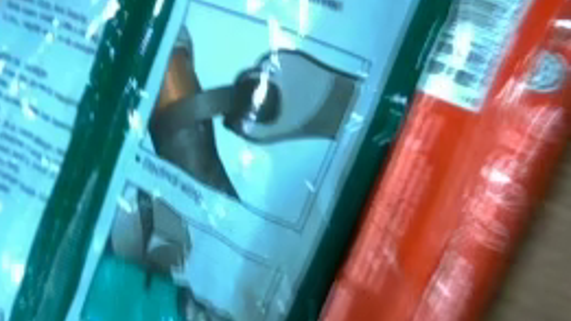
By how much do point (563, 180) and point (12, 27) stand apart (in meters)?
0.153

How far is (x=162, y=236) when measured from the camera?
6.59 inches

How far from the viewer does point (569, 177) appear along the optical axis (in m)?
0.143

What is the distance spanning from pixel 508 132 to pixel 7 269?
0.451ft

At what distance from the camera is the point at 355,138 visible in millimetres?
148

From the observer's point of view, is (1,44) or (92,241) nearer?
(92,241)

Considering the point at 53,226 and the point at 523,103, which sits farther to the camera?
the point at 53,226

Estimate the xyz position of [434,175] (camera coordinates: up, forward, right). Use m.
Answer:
(-0.003, 0.145, 0.030)

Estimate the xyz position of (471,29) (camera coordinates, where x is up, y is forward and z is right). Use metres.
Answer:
(0.027, 0.143, 0.037)

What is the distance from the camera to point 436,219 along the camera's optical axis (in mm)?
145

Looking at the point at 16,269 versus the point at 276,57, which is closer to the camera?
the point at 276,57

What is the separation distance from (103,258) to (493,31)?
106 millimetres

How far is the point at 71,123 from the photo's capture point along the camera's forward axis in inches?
7.40

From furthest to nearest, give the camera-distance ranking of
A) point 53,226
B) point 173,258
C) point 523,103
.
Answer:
point 53,226 → point 173,258 → point 523,103

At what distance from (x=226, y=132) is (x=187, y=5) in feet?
0.110

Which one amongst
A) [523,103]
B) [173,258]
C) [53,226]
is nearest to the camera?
[523,103]

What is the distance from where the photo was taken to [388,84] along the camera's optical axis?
0.483ft

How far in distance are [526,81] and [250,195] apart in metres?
0.061

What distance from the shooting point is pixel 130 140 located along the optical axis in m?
0.175

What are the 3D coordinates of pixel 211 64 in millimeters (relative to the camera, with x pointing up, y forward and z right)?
(22, 163, -17)

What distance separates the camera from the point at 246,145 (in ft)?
0.515

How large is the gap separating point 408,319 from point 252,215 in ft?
0.128

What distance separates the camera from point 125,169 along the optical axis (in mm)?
175
